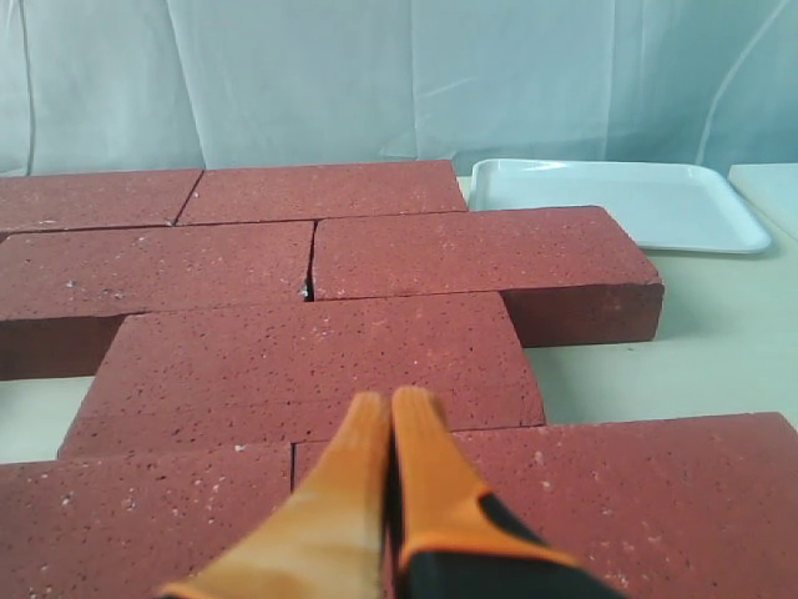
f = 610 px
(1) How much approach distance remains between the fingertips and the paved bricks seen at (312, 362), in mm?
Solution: That'd be 203 millimetres.
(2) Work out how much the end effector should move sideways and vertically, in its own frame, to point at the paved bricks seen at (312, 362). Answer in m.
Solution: Move 0.044 metres left and 0.094 metres down.
